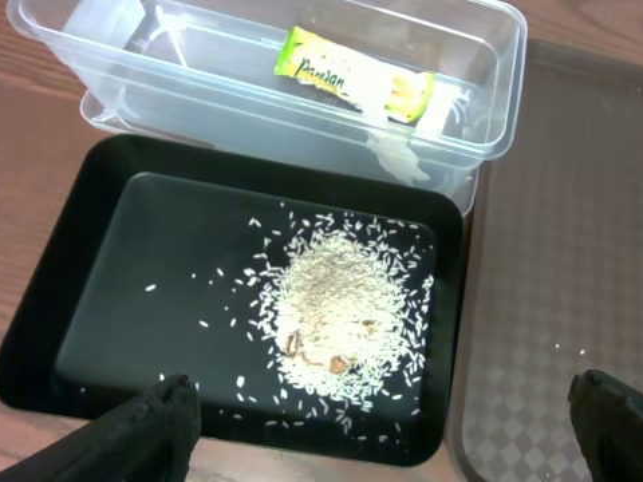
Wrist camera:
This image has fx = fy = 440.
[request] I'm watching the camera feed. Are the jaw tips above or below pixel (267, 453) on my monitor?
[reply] Above.
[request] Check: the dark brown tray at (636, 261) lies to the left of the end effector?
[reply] No.
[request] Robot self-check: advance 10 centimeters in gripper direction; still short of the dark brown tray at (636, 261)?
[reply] Yes.
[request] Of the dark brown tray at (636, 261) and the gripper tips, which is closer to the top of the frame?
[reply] The dark brown tray at (636, 261).
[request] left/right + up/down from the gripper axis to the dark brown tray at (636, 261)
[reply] Right by 22.0 centimeters, down by 10.7 centimeters.
